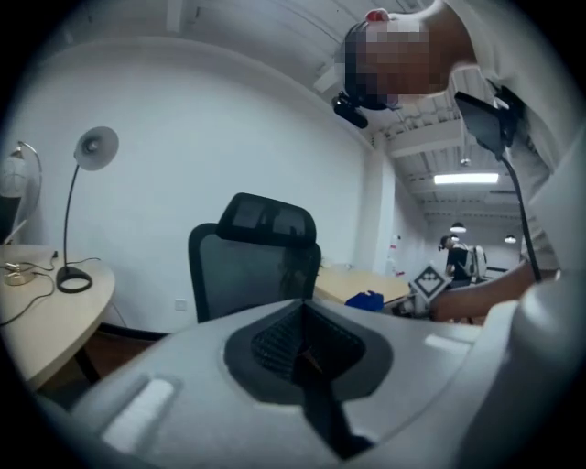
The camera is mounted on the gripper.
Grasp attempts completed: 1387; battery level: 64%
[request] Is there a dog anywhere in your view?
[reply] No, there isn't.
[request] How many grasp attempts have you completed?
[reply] I have completed 1387 grasp attempts.
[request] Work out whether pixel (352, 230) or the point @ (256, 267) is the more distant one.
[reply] pixel (352, 230)
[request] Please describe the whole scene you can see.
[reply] The view is of an indoor workspace with pale walls, a mesh-backed chair in the middle and a light wooden table with desk lamps on the left. A person wearing gear on their head leans in from the upper right, and another person is visible in the background. A pale gripper body with a dark opening fills the bottom of the view.
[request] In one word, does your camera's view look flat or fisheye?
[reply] Fisheye
